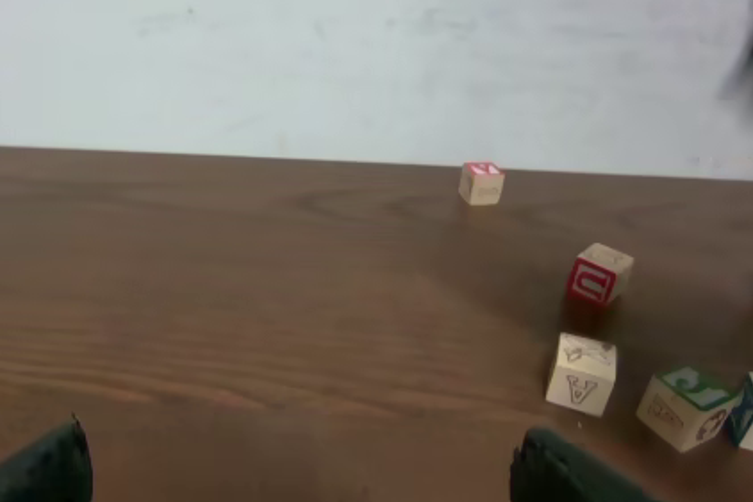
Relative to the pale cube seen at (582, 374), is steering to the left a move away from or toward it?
away from

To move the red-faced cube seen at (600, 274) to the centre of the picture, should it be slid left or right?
left

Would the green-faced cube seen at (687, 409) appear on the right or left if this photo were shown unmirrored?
right

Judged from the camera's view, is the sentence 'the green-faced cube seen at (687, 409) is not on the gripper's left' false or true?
true

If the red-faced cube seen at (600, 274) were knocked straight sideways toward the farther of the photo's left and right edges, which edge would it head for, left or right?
left

